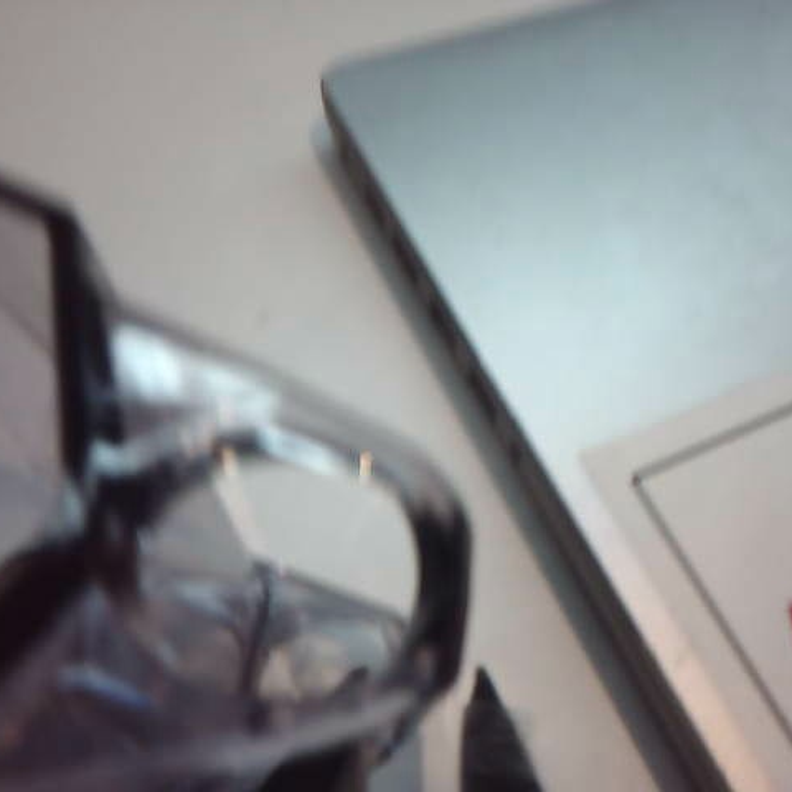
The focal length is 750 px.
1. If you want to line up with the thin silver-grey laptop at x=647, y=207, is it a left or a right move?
Right.
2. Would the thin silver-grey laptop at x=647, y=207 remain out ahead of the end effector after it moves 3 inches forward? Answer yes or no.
Yes.
